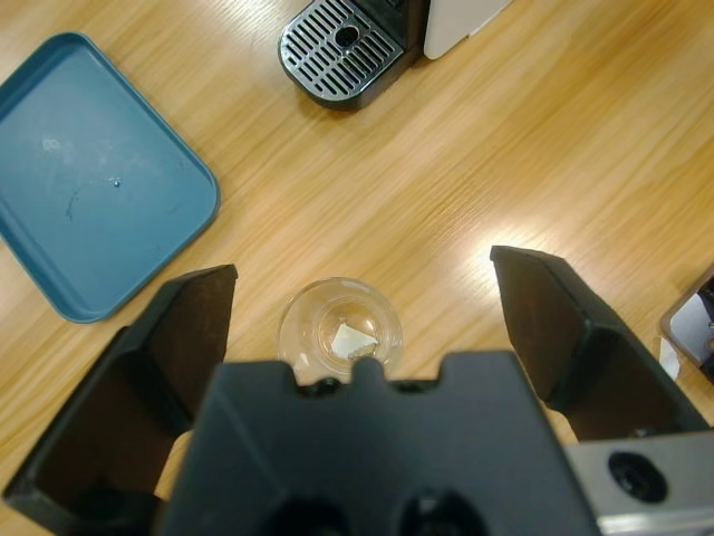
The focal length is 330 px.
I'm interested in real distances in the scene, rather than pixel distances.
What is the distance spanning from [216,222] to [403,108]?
18.0 cm

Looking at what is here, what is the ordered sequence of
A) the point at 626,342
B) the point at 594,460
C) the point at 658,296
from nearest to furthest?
the point at 594,460, the point at 626,342, the point at 658,296

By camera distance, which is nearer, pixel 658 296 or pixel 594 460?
pixel 594 460

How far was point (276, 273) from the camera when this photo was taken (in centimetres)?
26.8

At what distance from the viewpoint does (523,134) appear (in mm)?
266

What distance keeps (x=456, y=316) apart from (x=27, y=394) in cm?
36.1

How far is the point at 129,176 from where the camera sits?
278 mm

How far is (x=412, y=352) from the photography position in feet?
0.85

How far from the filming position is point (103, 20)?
0.29 meters

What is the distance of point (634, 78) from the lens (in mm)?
265

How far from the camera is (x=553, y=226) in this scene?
26.0cm

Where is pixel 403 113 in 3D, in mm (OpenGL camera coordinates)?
(32, 145, -272)

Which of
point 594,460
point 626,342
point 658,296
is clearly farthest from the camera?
point 658,296

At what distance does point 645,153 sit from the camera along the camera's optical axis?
0.26 meters

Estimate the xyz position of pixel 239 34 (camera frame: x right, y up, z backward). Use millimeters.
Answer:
(-108, 220, -283)

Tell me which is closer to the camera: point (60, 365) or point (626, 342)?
point (626, 342)

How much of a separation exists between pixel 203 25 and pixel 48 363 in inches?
12.49

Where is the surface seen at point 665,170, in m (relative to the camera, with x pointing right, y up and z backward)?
(0.240, 0.095, -0.259)

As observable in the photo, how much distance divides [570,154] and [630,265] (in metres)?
0.10

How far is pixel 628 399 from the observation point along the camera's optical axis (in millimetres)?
69

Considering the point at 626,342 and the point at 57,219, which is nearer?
the point at 626,342

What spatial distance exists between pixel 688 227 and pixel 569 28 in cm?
18.9

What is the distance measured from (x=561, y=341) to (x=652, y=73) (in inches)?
12.83
